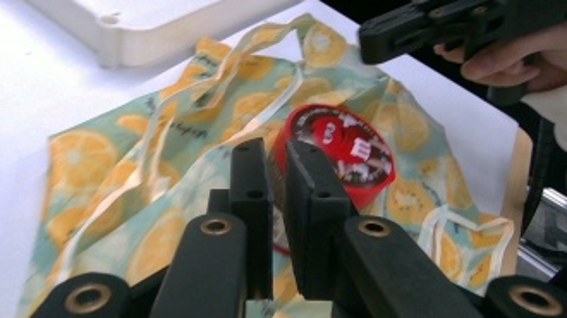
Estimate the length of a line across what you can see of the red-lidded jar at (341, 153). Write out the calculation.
Physical size ≈ 6.4 cm
Edge pixels: (282, 129), (395, 176)
Size in pixels = √((395 - 282)² + (176 - 129)²) = 122 px
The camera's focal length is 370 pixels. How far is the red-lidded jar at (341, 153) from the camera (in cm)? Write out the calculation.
Distance from the camera = focal length · physical size / size in pixels = 370 · 6.4 / 122 = 19.4 cm
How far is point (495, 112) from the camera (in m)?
0.447
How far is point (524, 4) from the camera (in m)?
0.213
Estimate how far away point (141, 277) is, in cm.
13.5
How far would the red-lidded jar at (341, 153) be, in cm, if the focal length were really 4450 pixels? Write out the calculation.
Distance from the camera = focal length · physical size / size in pixels = 4450 · 6.4 / 122 = 233.4 cm
